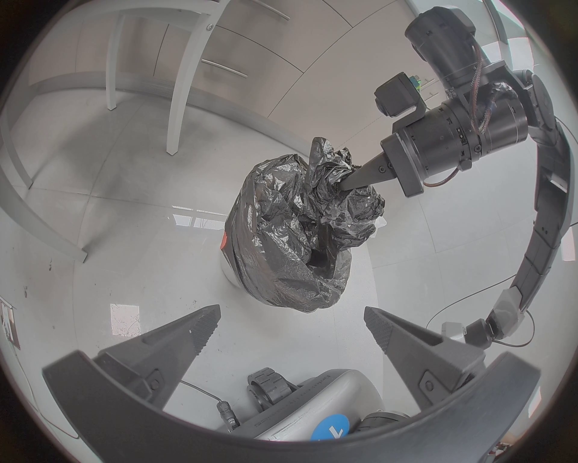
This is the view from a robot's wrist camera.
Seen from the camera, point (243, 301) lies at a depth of 15.2 inches.
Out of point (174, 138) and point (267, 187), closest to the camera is point (267, 187).
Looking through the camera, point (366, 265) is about 34.2 inches away.
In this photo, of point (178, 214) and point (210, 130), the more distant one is point (210, 130).
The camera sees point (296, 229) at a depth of 8.6 inches.
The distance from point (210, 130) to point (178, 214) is 14.2 inches.
